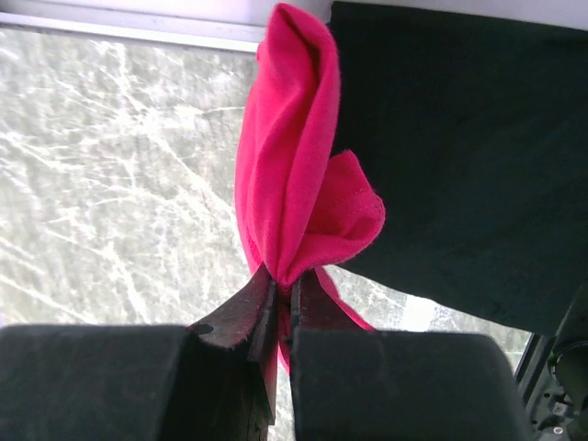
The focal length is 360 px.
In this photo, of the spot at pixel (182,81) and the spot at pixel (492,239), the one closer to the camera is the spot at pixel (492,239).
The camera is separated from the spot at pixel (398,78) by 27.6 centimetres.
Measured in 3D, the distance from the spot at pixel (134,141) to the spot at pixel (398,78) is 29.7 centimetres.
The front-to-back separation from the spot at pixel (134,141) back to the spot at pixel (123,315) is 8.2 centimetres.
The spot at pixel (493,176) is at a depth of 28.2 centimetres.
Relative to the camera, the spot at pixel (378,40) sits at a depth of 26.6 centimetres.
